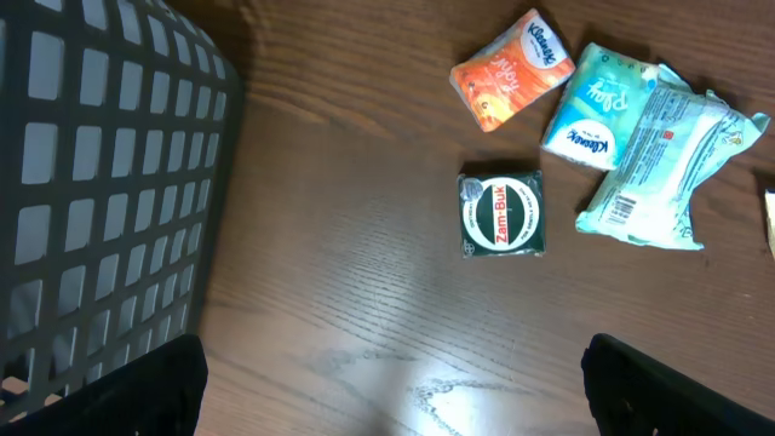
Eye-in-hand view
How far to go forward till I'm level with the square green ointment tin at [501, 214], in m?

0.195 meters

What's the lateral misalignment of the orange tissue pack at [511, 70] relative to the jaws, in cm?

8.3 centimeters to the right

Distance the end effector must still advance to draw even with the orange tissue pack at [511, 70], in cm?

21.6 centimeters

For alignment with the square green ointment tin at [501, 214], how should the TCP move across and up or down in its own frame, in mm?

83 millimeters to the right; 55 millimeters down

